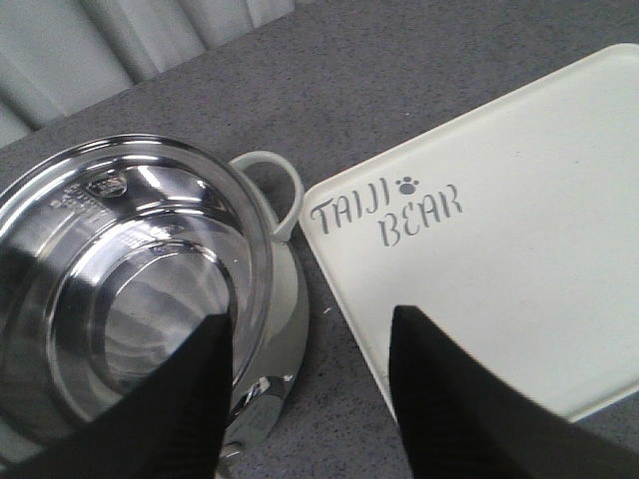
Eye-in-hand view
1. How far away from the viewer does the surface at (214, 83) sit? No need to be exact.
I'd say 581 mm.
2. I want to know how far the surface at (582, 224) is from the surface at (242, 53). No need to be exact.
approx 410 mm
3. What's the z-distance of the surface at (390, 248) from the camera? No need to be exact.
445 mm or so.
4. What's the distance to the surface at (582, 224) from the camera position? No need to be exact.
Maybe 423 mm.
